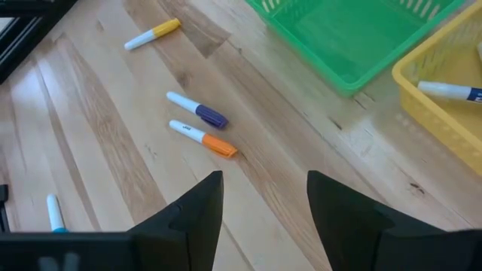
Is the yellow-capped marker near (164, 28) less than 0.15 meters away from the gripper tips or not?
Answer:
Nope.
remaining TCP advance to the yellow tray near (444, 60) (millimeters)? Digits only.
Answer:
94
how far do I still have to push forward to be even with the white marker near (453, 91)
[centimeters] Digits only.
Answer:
7.7
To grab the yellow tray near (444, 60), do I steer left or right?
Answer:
right
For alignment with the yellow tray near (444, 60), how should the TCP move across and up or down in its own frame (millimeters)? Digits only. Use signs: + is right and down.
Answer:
(141, -45)
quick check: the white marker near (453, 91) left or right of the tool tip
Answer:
right
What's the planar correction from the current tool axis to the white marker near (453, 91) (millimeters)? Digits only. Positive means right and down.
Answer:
(139, -25)
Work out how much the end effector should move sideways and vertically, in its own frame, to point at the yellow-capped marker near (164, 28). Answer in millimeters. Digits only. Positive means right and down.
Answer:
(-109, -75)
